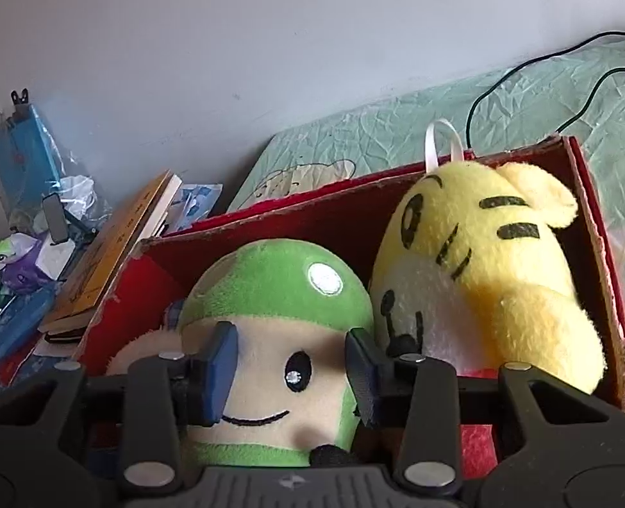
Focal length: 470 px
In terms of distance to the camera, which is greater: the spot at pixel (491, 260) or the spot at pixel (313, 20)?
Answer: the spot at pixel (313, 20)
Would you say the spot at pixel (217, 20) sits under 40 cm away from the camera? Yes or no?
Answer: no
Measure the spot at pixel (217, 20) to the spot at pixel (491, 260), straight line. No need to be exact.
Answer: 58 cm
Which one is closer to the lens, the spot at pixel (34, 195) or the spot at pixel (216, 30), in this image?
Answer: the spot at pixel (216, 30)
So how far away from us is the spot at pixel (345, 50) in this picture? No need to be exact.
Answer: 58 cm
